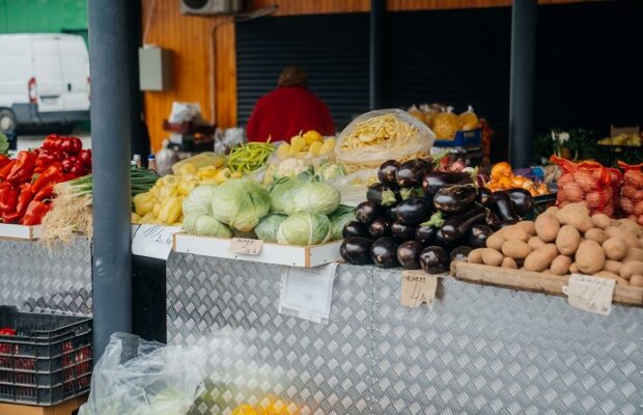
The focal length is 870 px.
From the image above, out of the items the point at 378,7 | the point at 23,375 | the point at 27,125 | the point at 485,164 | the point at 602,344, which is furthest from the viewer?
the point at 27,125

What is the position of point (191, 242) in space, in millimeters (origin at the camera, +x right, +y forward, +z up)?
(-660, 4395, -176)

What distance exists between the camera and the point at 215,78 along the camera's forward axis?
13758 mm

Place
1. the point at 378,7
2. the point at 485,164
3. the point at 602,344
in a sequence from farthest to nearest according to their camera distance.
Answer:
the point at 378,7
the point at 485,164
the point at 602,344

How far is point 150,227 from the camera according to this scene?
4.72 meters

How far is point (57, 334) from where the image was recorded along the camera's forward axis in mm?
4387

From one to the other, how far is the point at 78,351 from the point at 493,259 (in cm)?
225

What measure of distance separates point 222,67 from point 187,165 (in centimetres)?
845

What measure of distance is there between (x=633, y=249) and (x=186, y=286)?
2305 mm

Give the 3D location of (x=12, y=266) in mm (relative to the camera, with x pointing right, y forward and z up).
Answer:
(-1824, 5125, -346)

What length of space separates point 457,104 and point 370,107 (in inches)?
47.6

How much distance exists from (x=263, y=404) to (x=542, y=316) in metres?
1.55

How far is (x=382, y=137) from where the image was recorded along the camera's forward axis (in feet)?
17.4

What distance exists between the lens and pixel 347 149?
5.30m

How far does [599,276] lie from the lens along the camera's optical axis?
336 cm

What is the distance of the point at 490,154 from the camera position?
34.9 ft

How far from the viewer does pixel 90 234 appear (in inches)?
191

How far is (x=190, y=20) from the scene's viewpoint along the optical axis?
45.3ft

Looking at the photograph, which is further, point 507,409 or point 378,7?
point 378,7

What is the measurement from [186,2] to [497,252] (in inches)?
403

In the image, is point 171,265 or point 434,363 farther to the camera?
point 171,265

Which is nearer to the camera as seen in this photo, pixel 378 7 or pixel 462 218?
pixel 462 218

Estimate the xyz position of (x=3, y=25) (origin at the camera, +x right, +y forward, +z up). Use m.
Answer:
(-7.82, 21.31, 4.48)
